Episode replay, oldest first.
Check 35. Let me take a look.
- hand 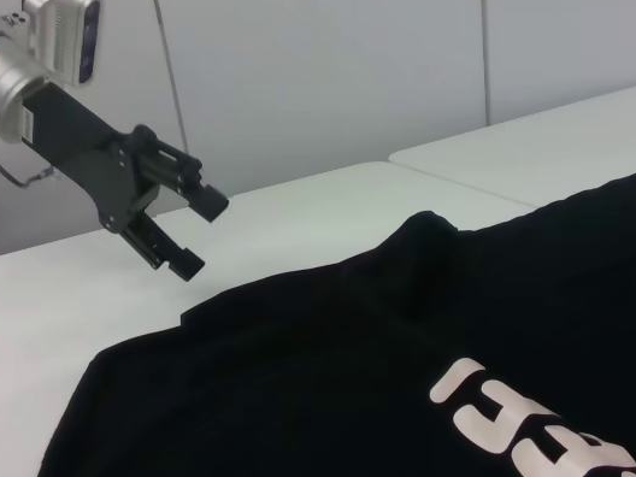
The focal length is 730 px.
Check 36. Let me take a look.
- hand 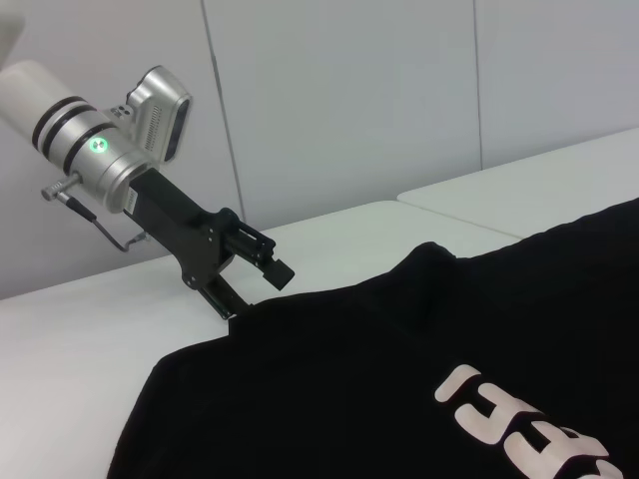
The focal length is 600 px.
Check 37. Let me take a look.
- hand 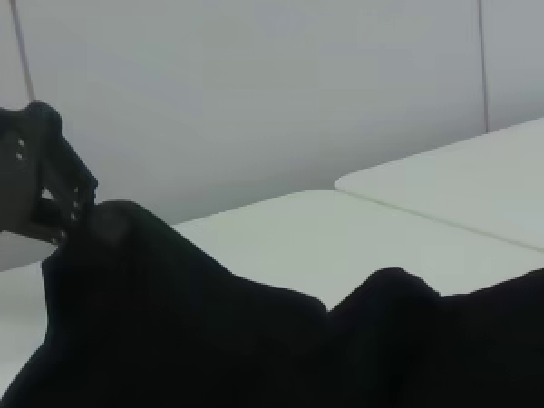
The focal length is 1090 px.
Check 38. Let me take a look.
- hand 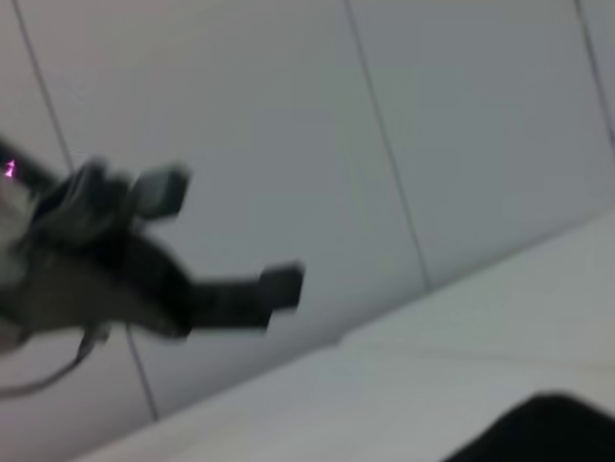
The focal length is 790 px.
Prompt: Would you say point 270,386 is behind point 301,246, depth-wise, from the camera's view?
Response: No

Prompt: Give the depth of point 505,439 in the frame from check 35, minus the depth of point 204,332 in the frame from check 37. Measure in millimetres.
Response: -193 mm

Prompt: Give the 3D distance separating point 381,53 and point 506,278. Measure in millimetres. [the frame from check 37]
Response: ~368 mm

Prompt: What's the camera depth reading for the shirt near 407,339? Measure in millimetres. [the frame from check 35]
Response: ~430 mm

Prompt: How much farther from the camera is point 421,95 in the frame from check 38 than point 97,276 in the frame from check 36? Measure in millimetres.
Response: 340 mm

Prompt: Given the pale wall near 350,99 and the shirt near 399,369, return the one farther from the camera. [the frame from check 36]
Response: The pale wall

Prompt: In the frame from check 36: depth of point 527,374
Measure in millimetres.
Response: ~394 mm

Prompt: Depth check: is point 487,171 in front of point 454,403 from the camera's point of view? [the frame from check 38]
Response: No

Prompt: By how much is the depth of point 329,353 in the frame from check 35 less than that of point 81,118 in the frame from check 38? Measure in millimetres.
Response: 415 mm

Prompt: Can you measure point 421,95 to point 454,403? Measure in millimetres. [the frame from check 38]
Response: ~560 mm

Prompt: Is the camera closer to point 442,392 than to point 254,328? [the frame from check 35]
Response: Yes

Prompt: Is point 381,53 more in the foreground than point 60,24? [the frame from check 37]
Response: No

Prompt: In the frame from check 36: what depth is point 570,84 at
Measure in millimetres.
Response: ~1025 mm

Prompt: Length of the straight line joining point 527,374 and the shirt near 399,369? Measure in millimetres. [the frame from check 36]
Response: ~82 mm

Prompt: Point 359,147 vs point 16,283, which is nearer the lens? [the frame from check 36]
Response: Point 16,283

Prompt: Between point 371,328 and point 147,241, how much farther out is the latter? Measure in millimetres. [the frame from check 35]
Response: ~71 mm

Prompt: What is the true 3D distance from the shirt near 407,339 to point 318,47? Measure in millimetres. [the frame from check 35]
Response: ~527 mm

